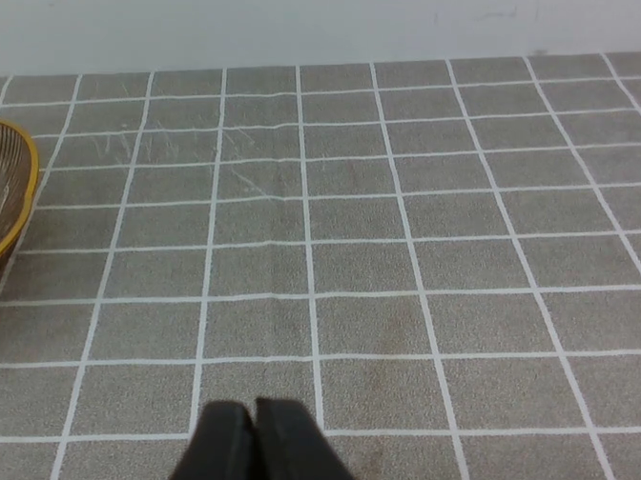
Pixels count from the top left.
Question: Estimate depth: the surface at (454, 22). Use inches. Answer in a sentence.
Answer: The estimated depth of the surface at (454, 22) from the camera is 22.6 in.

Question: Please verify whether the lens is less than 7 in from the surface at (88, 382). Yes or no?
Answer: no

Question: The surface at (91, 102) farther than the surface at (230, 422) by, in inches? Answer in a sentence.
Answer: The difference in camera distance, the surface at (91, 102) minus the surface at (230, 422), is 17.3 in.

Question: The surface at (88, 382) from the surface at (51, 137), distance, in inches? Answer in a sentence.
Answer: The surface at (88, 382) and the surface at (51, 137) are 8.4 in apart.

Question: Depth reading at the surface at (251, 15), in inches? Answer in a sentence.
Answer: The camera sees the surface at (251, 15) at a depth of 22.2 in.

Question: Where along the depth axis is the surface at (53, 270), counting from the camera, in inches? Answer in a sentence.
Answer: The surface at (53, 270) has a depth from the camera of 16.1 in.

Question: How much distance separates the camera from the surface at (51, 137), in inches? Answer in a sentence.
Answer: In this image, the depth of the surface at (51, 137) is roughly 20.1 in.

